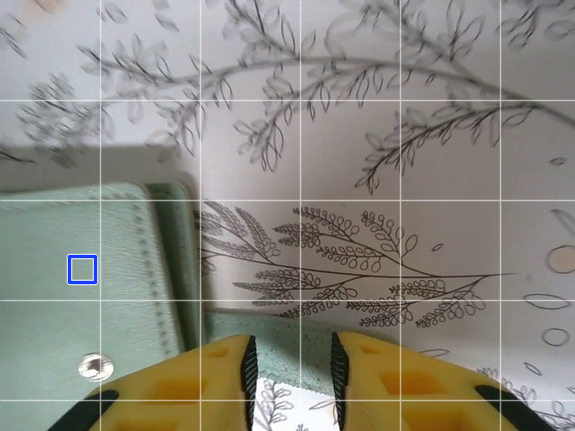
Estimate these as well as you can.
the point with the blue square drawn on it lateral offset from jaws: 5.9 centimeters to the left
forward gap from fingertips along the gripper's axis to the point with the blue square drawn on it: 1.2 centimeters
